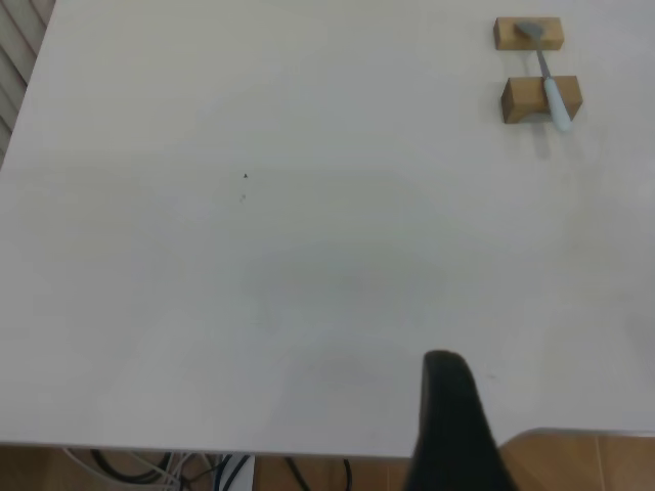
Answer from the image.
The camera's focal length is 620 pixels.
* **spatial distance the spoon near (x=554, y=94) to the surface at (x=409, y=428) (meters):** 0.302
